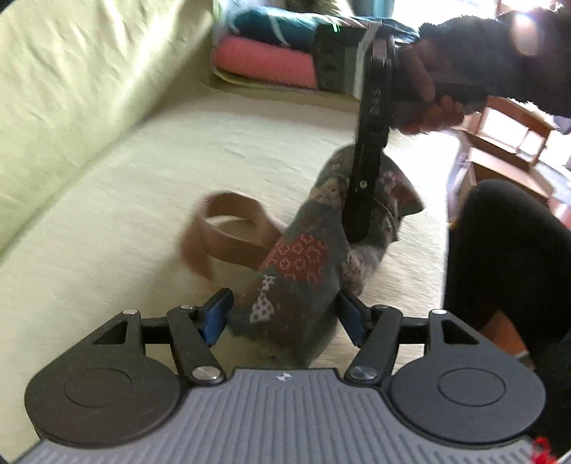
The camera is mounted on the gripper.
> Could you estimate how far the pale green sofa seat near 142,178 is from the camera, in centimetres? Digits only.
33.5
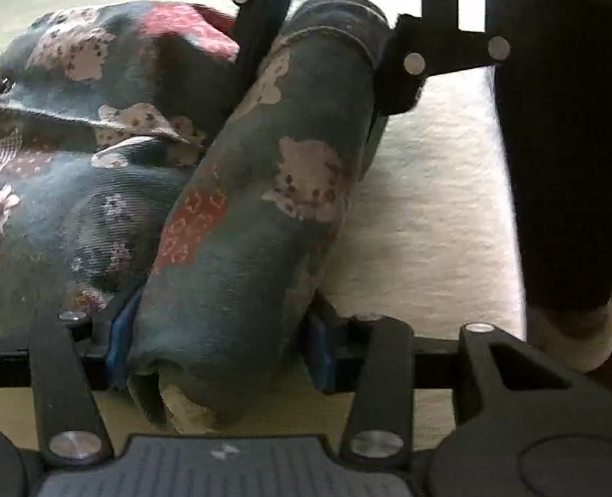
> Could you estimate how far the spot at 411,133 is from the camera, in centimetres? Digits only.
22.4
